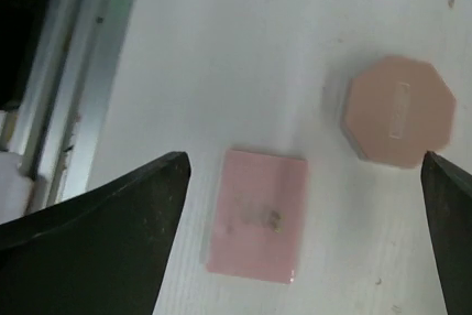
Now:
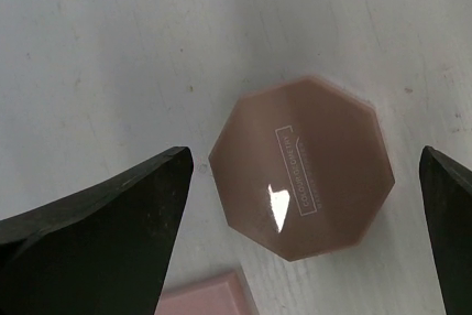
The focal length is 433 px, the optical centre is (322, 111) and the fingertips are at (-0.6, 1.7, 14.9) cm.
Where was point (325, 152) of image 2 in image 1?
[419, 107]
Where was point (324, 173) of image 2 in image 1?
[413, 118]
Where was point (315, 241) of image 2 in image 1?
[387, 155]
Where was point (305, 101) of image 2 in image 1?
[422, 75]
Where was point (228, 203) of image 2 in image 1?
[348, 104]
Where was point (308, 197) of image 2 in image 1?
[397, 127]
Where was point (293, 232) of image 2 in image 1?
[377, 143]
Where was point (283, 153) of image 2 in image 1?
[396, 96]
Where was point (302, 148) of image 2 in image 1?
[408, 99]
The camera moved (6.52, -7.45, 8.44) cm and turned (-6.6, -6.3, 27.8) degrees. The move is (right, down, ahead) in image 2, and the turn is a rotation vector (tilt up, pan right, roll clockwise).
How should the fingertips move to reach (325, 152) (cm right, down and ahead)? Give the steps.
In image 1: (419, 107)
Lens distortion: small
Without the rotation = (419, 107) rotated by (6.6, 6.3, -27.8) degrees = (444, -1)
Disparity in y = -1 - 152 = -153 px
Pixels from centre = -1 - 111 = -112 px
Depth = (focal length · move down - pixels from centre · move ahead) / disparity = (433 · (-7.45) - (-112) · 8.44) / (-153) = (-3225.85 - (-945.28)) / (-153) = -2280.57 / (-153) = 14.9 cm
Right of the camera = (x - centre x) · depth / focal length = (325 - 322) · 14.9 / 433 = 0.1 cm
Down from the camera = (y - centre y) · depth / focal length = (152 - 111) · 14.9 / 433 = 1.4 cm
Offset = (right, down, depth) - fingertips = (0.1, 1.4, 14.9) - (-0.6, 1.7, 14.9) = (0.7, -0.3, 0.0) cm
Between the fingers? yes
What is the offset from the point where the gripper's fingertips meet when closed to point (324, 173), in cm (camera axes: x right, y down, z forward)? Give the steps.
In image 1: (413, 118)
Lens distortion: small
Without the rotation = (413, 118) rotated by (6.6, 6.3, -27.8) degrees = (444, 13)
Disparity in y = 13 - 173 = -160 px
Pixels from centre = 13 - 111 = -98 px
Depth = (focal length · move down - pixels from centre · move ahead) / disparity = (433 · (-7.45) - (-98) · 8.44) / (-160) = (-3225.85 - (-827.12)) / (-160) = -2398.73 / (-160) = 15.0 cm
Right of the camera = (x - centre x) · depth / focal length = (324 - 322) · 15.0 / 433 = 0.1 cm
Down from the camera = (y - centre y) · depth / focal length = (173 - 111) · 15.0 / 433 = 2.1 cm
Offset = (right, down, depth) - fingertips = (0.1, 2.1, 15.0) - (-0.6, 1.7, 14.9) = (0.7, 0.4, 0.1) cm
Between the fingers? yes
